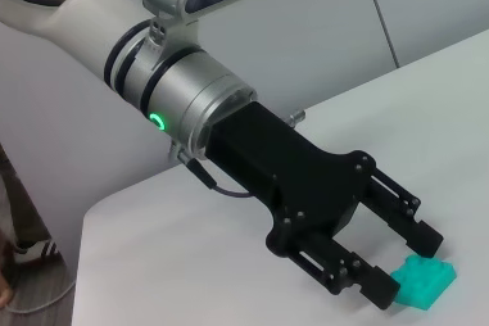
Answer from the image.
The small green block at 424,277 — how wide is it in reality (inches)?
1.4 inches.
Quick one: depth of the small green block at 424,277 (inches)?
18.2 inches.
